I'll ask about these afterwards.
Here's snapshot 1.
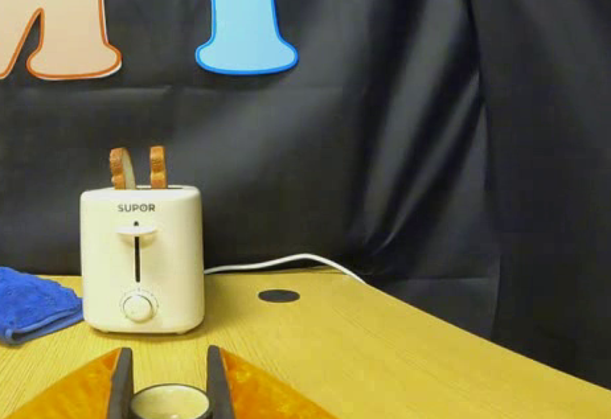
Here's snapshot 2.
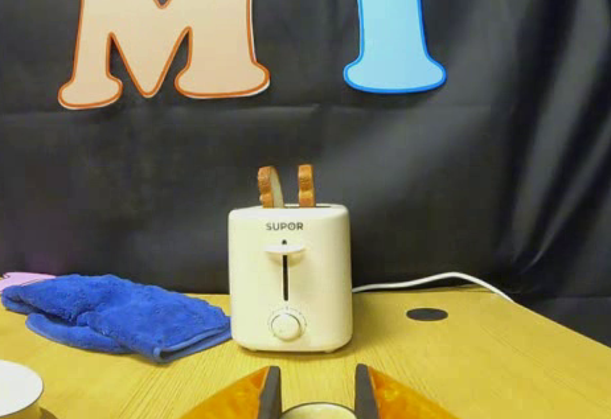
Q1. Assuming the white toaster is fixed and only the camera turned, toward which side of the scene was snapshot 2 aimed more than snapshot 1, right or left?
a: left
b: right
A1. a

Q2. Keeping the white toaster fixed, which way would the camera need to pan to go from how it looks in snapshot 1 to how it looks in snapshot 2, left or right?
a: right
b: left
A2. b

